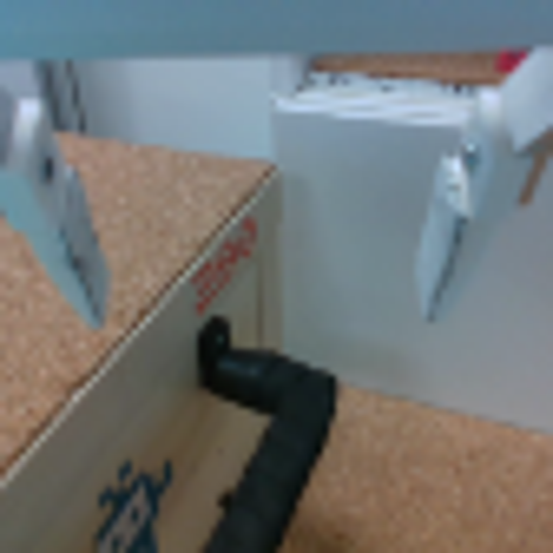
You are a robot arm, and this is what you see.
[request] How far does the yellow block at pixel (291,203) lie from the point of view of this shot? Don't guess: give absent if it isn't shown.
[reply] absent
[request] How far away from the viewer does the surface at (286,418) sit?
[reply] ~13.1 in
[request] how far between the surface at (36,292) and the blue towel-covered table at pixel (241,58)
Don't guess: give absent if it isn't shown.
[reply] absent
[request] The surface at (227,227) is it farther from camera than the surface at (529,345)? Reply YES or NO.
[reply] NO
